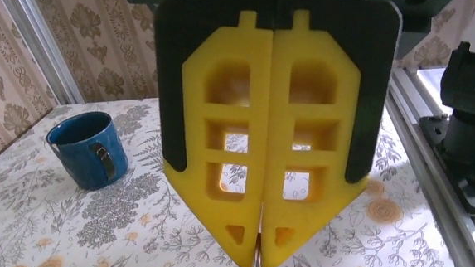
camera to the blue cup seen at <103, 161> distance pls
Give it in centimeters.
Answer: 43.2 cm
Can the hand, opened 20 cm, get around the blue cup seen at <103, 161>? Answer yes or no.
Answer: yes
